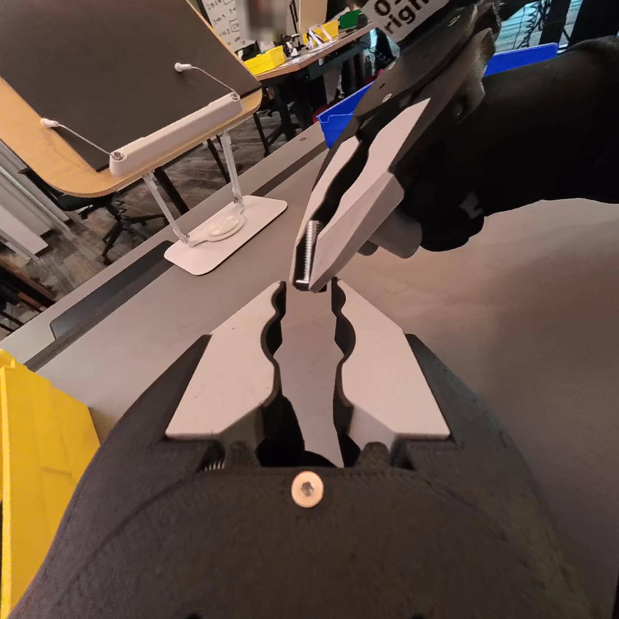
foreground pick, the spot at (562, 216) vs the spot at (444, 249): The spot at (444, 249)
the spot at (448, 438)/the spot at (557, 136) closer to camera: The spot at (448, 438)
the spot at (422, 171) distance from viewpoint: 0.137 m
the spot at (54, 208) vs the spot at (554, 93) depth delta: 3.152 m
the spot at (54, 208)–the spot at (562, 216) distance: 4.764 m
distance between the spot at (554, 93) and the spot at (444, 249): 0.090 m
